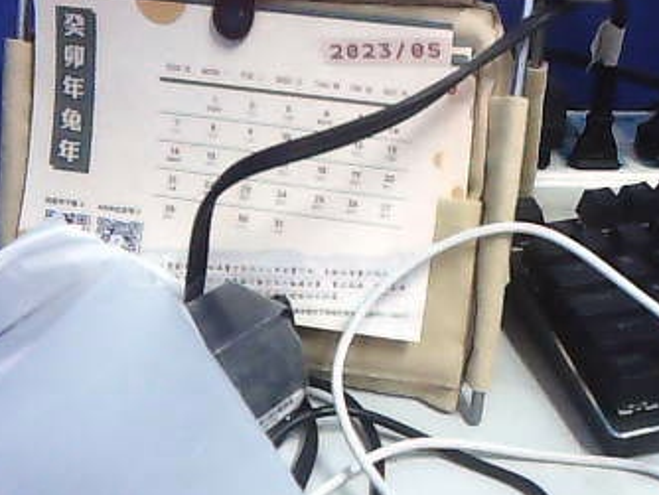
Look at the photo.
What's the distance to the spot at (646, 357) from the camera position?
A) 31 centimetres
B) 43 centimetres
A
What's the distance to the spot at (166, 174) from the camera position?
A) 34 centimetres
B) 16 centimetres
A
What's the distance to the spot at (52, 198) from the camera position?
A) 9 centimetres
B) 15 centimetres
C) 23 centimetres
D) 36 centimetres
D
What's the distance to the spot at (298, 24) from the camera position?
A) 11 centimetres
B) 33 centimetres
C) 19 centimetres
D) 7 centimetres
B
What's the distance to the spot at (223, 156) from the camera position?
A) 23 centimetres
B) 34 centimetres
B
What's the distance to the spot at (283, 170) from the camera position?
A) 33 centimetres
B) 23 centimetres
A
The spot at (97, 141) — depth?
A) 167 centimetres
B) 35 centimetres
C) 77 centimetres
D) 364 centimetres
B
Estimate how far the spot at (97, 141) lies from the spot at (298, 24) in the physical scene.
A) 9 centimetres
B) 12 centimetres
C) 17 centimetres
A
